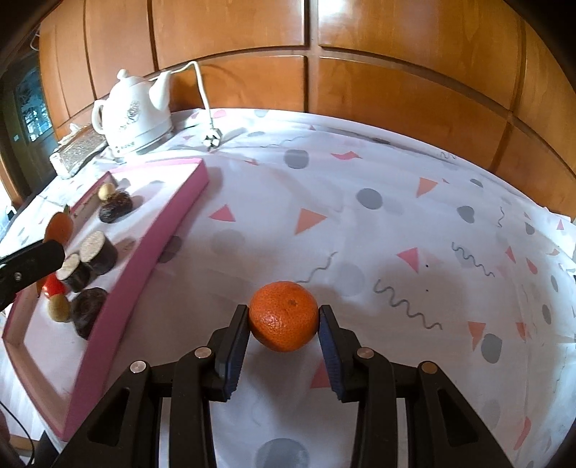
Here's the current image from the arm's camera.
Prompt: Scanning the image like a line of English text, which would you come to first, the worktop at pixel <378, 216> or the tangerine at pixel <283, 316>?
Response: The tangerine.

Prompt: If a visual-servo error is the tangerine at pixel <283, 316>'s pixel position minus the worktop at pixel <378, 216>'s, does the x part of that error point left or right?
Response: Left.

